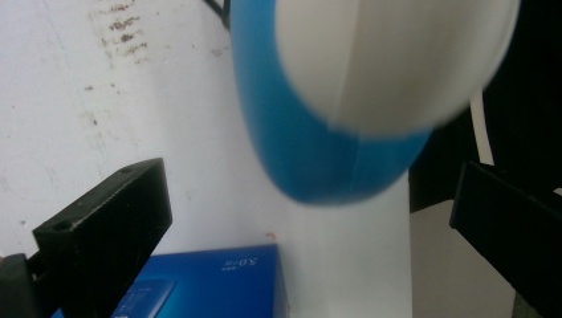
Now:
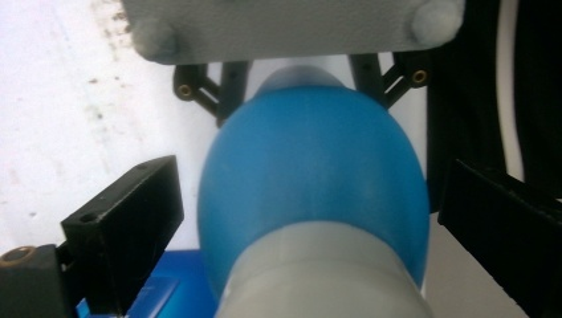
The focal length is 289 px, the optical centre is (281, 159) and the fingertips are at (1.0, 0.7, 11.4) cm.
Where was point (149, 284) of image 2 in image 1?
[143, 286]
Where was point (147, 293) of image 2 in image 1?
[145, 294]
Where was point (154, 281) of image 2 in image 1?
[150, 283]
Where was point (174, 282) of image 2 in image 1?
[171, 284]
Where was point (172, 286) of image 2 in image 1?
[170, 287]
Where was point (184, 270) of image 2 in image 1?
[181, 272]
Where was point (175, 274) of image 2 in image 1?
[172, 276]
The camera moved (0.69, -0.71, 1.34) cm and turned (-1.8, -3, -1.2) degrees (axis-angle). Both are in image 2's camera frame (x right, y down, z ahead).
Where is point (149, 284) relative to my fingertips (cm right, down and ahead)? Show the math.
Same point in image 1: (143, 286)
Lens distortion: small
Corrected for the turn = (143, 286) rotated by (1.8, 3, 1.2) degrees = (160, 270)
Parallax in y = 270 − 284 = -14 px
Pixels from centre = 270 − 159 = 111 px
Depth = (focal length × move down − pixels from centre × move ahead) ÷ parallax = (289 × (-0.71) − 111 × 1.34) ÷ (-14) = (-205.19 − 148.74) ÷ (-14) = -353.93 ÷ (-14) = 25.3 cm
Right of the camera ≈ -11.7 cm
Down from the camera ≈ 11.1 cm
From the fingertips = (right, down, depth) − fingertips = (-11.7, 11.1, 25.3) − (1.0, 0.7, 11.4) = (-12.7, 10.4, 13.9) cm
Would closing now pinch that exact spot? no
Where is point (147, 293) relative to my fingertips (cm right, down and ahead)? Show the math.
Same point in image 1: (145, 294)
Lens distortion: small
Corrected for the turn = (145, 294) rotated by (1.8, 3, 1.2) degrees = (162, 278)
Parallax in x = 162 − 147 = 15 px
Pixels from centre = 162 − 281 = -119 px
Depth = (focal length × move right − pixels from centre × move ahead) ÷ parallax = (289 × 0.69 − (-119) × 1.34) ÷ 15 = (199.41 − (-159.46)) ÷ 15 = 358.87 ÷ 15 = 23.9 cm
Right of the camera ≈ -11.2 cm
Down from the camera ≈ 11.2 cm
From the fingertips = (right, down, depth) − fingertips = (-11.2, 11.2, 23.9) − (1.0, 0.7, 11.4) = (-12.2, 10.5, 12.5) cm
Would closing now pinch that exact spot? no
